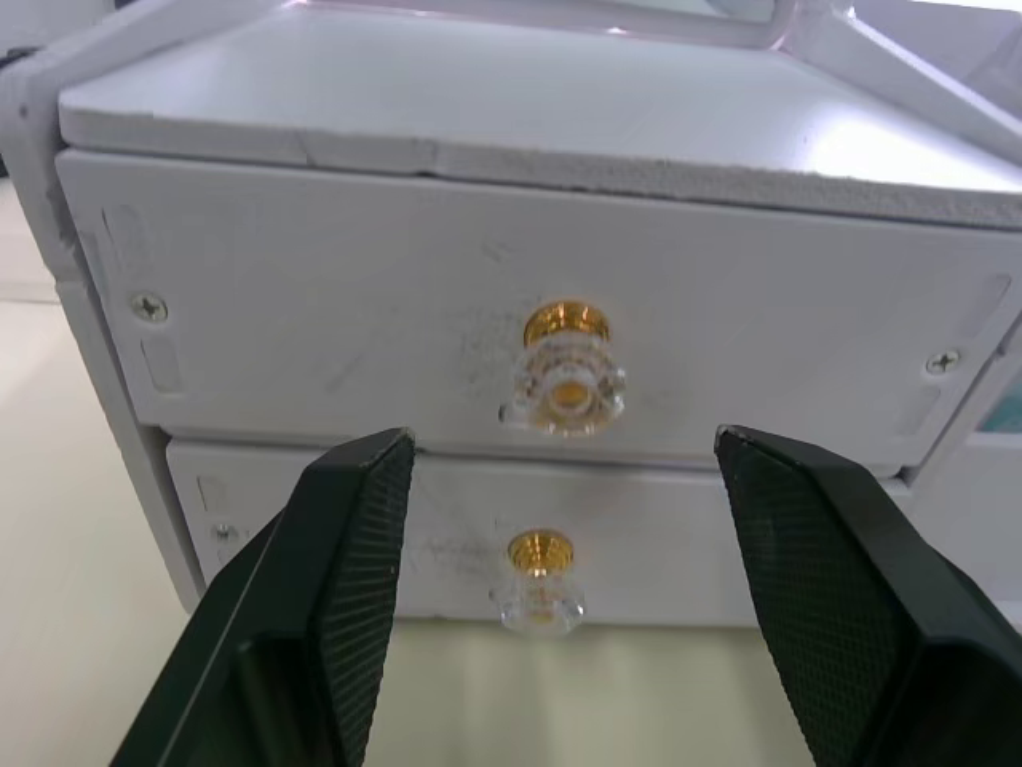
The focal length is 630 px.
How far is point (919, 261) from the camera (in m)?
0.092
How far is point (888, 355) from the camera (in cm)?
10.2
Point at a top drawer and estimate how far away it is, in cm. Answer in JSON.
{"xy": [342, 304], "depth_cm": 9.3}
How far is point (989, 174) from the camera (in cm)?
9.3
